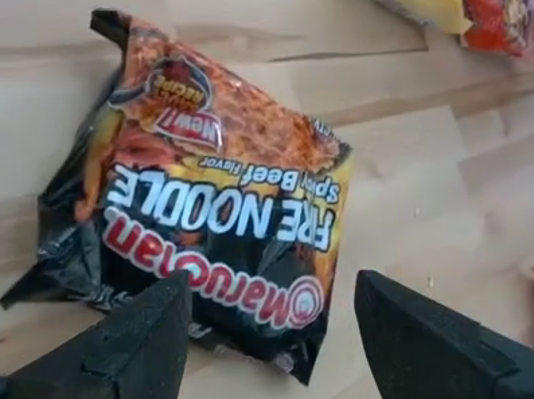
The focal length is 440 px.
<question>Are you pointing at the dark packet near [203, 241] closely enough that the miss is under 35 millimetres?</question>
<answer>Yes</answer>
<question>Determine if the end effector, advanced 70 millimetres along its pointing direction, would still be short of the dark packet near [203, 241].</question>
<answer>No</answer>
